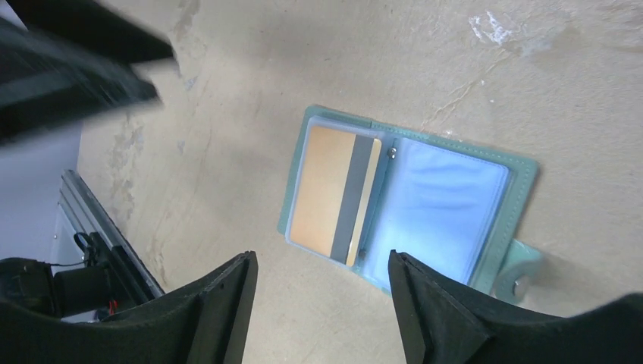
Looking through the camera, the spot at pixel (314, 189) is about 22.7 centimetres away.
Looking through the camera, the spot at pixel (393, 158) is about 21.0 centimetres away.
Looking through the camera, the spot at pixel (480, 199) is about 18.0 centimetres away.
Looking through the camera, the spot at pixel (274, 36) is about 28.2 centimetres away.
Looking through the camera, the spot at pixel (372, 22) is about 22.3 centimetres away.
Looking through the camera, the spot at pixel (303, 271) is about 26.3 centimetres away.
